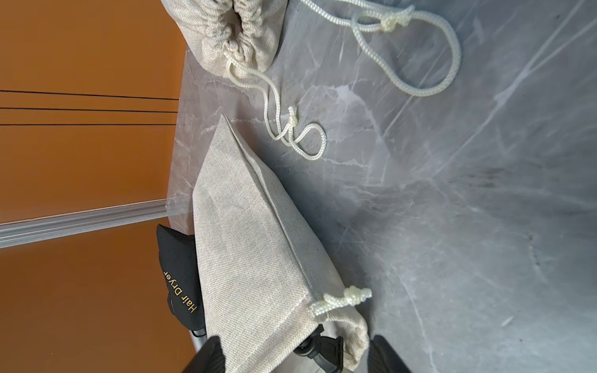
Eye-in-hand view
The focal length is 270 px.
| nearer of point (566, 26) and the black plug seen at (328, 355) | point (566, 26) |
